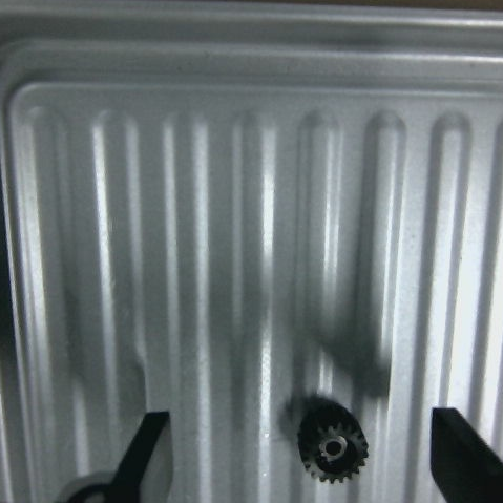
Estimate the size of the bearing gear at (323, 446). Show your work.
Physical span ≈ 2.1 cm
Opposite edges: (301, 456), (361, 431)
Span in the image = sqrt((361 - 301)^2 + (456 - 431)^2) = 65 px
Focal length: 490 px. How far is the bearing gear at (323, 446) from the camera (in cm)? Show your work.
Depth = focal length * physical span / span in the image = 490 * 2.1 / 65 = 15.8 cm
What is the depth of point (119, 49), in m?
0.139
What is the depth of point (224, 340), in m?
0.158
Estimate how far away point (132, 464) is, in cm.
11.8
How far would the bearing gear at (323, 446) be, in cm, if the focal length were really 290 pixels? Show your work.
Depth = focal length * physical span / span in the image = 290 * 2.1 / 65 = 9.4 cm
